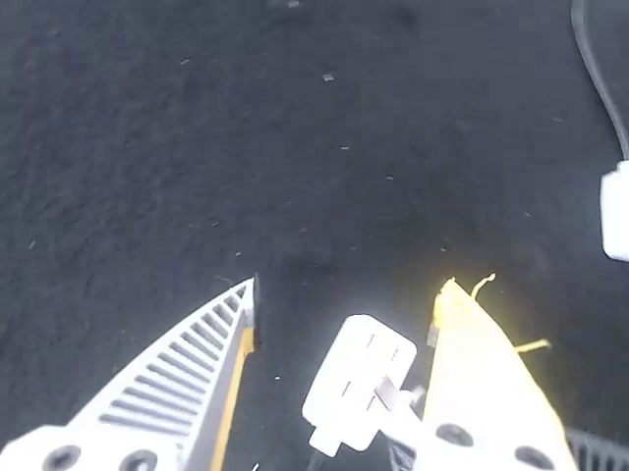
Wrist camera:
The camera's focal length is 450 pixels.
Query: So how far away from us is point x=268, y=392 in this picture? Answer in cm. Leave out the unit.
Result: 19.0
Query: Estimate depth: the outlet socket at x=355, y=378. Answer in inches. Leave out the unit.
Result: 7.2
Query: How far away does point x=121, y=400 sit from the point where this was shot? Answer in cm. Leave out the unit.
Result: 8.4
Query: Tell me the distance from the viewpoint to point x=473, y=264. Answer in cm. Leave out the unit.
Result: 23.4
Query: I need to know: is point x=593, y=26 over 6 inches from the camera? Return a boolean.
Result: True
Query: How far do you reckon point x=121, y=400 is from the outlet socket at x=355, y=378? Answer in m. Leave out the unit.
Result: 0.118
